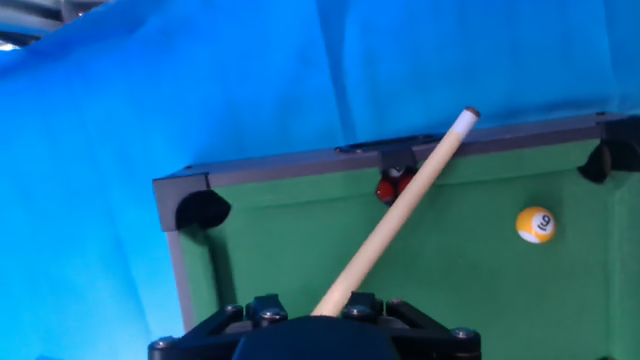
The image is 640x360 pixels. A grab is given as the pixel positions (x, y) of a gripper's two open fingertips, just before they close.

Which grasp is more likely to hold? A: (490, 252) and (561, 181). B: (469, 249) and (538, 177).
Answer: A

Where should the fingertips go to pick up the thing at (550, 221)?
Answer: [[509, 245], [549, 194]]

